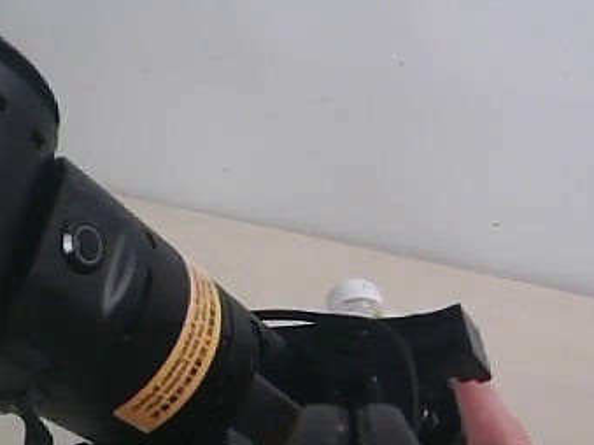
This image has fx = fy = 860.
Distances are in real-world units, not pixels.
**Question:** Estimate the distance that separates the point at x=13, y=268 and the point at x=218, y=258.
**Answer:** Approximately 0.549 meters.

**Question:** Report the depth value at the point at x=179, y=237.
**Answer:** Approximately 0.773 meters.

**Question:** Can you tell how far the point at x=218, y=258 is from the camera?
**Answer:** Approximately 0.737 meters.

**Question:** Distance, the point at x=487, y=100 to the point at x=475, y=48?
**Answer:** Approximately 0.043 meters.

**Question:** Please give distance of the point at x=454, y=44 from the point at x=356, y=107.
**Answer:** Approximately 0.101 meters.

